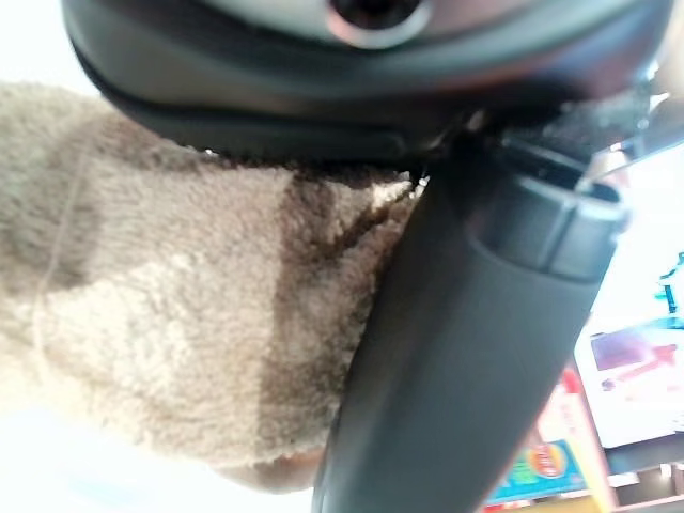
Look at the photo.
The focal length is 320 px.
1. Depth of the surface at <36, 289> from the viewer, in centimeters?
7.4
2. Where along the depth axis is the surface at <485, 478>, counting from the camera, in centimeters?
6.2
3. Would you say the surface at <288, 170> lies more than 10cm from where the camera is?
No
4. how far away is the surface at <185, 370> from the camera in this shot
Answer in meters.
0.074
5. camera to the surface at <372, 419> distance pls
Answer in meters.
0.063
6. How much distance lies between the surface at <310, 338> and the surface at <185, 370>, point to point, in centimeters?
2.9
